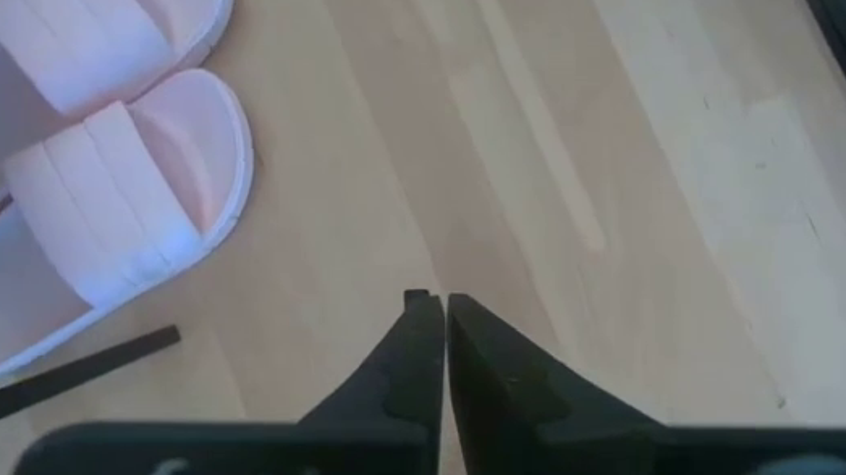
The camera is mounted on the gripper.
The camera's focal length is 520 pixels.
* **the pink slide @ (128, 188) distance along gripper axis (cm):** 18
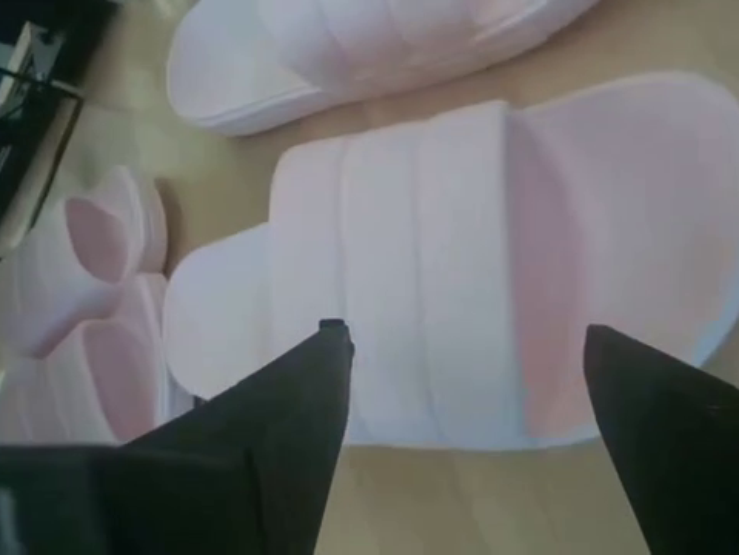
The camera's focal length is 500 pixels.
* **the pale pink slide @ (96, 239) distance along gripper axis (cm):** 20
